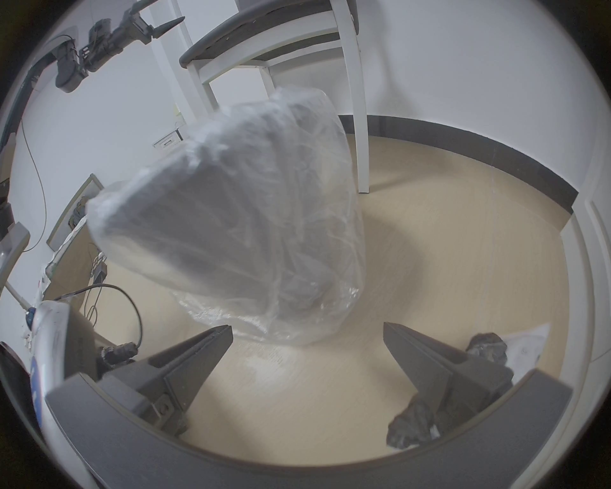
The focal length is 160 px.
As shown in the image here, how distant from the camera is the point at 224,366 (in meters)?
0.21

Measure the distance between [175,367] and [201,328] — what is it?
29.3cm

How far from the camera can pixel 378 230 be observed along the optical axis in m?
0.31

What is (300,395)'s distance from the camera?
0.17m

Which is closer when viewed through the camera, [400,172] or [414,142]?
[400,172]

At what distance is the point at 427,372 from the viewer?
0.05 m

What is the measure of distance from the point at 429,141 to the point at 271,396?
866 mm

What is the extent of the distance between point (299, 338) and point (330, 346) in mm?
45

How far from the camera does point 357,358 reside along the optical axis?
7.22 inches

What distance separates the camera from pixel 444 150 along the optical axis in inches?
17.89

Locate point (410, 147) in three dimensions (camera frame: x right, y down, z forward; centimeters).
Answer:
(39.7, -37.0, 50.4)

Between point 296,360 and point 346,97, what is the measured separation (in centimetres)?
92.7

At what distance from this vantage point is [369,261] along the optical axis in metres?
0.27

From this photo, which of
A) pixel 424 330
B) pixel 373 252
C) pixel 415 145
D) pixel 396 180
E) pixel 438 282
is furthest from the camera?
pixel 415 145

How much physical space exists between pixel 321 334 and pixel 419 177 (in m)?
0.46

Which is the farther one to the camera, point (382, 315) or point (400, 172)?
point (400, 172)

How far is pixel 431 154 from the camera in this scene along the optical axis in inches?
17.56

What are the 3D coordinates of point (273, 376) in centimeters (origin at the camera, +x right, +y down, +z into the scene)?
(-4.4, 18.2, 19.1)

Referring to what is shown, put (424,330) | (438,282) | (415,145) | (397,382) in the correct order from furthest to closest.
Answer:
(415,145) → (438,282) → (424,330) → (397,382)

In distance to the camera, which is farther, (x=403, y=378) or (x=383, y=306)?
(x=383, y=306)

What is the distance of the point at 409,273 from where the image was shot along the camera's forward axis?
0.774ft

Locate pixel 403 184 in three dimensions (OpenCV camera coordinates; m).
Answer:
(0.256, -0.157, 0.374)

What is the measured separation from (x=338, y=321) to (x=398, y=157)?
543 mm
